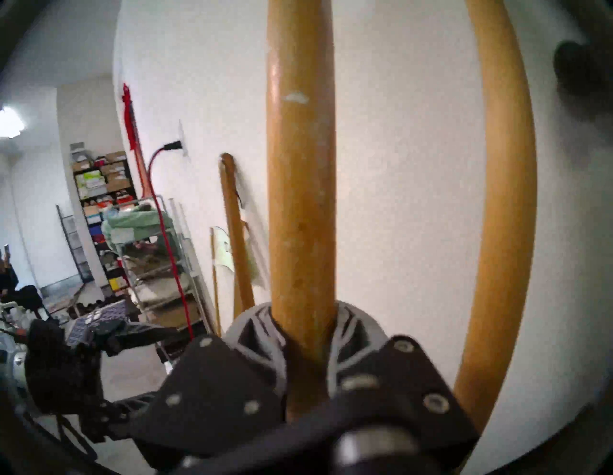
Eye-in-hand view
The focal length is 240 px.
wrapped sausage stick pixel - not in frame
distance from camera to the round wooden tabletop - no round wooden tabletop in this image
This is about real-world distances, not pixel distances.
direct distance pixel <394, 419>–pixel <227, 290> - 80.5 centimetres
